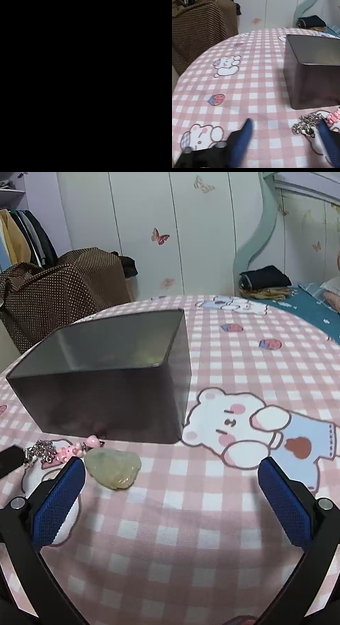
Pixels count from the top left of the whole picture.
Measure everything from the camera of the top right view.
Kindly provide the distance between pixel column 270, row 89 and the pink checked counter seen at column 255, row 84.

0.027 m

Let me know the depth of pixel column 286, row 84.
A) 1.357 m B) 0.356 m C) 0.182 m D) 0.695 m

C

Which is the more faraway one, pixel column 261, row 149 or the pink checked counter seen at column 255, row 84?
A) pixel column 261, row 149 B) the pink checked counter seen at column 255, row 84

B

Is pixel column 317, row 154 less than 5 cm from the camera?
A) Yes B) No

B

